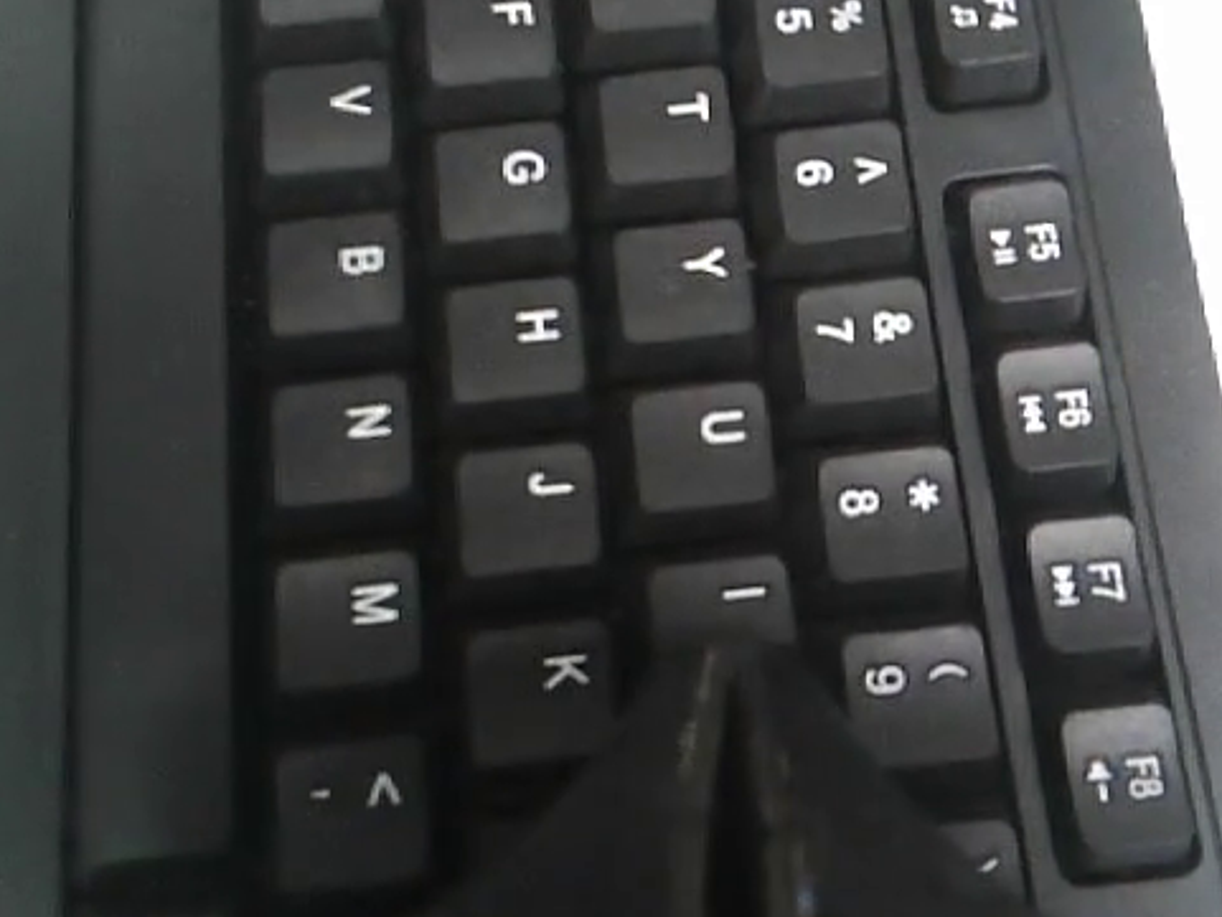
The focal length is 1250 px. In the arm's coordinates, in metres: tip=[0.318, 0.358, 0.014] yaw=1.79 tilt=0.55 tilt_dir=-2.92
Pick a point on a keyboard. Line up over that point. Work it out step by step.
Keyboard: at (517, 176)
Spot straight below the gripper: (729, 800)
Gap right in the picture: about -0.024 m
Gap up in the picture: about 0.067 m
Picture right, in the arm's axes = (cos(yaw), sin(yaw)) = (cos(1.79), sin(1.79)) = (-0.217, 0.976)
Picture up, in the arm's axes = (-sin(yaw), cos(yaw)) = (-0.976, -0.217)
Move = gap right * picture right + gap up * picture up = -0.024 * (-0.217, 0.976) + 0.067 * (-0.976, -0.217) = (-0.060, -0.038) m
Target = tip + move = (0.318, 0.358) + (-0.060, -0.038) = (0.258, 0.320) m
Length of the move = sqrt((-0.060)^2 + (-0.038)^2) = 0.071 m
Lined up already (within 0.02 m)? 0.071 >= 0.02, so no
